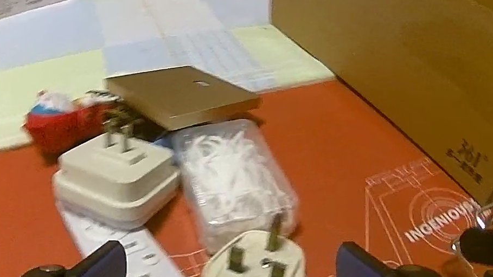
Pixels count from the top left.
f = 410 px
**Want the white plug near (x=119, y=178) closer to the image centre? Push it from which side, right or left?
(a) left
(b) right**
(a)

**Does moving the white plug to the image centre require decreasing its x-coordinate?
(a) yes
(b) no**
(b)

